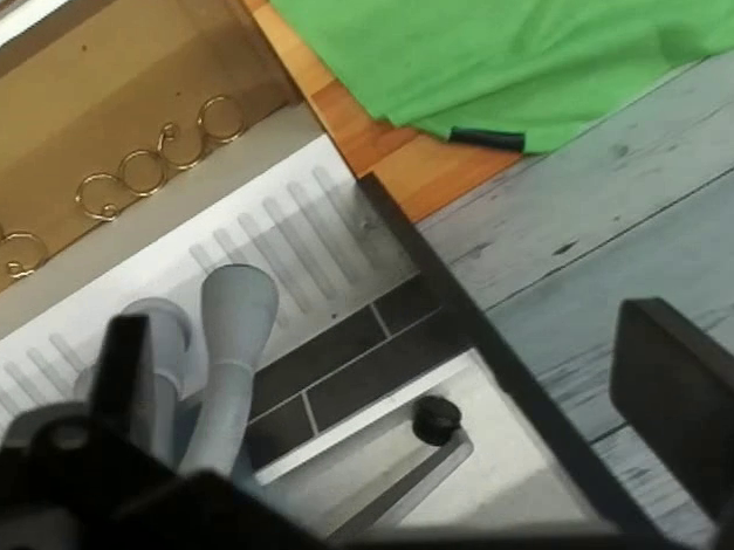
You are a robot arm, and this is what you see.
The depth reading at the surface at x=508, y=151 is 53.8 centimetres.
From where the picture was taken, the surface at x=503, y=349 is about 35.6 centimetres away.
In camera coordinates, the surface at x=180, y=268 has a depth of 52.5 centimetres.
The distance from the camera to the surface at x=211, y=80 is 57.8 centimetres.
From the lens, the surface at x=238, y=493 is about 9.4 centimetres away.
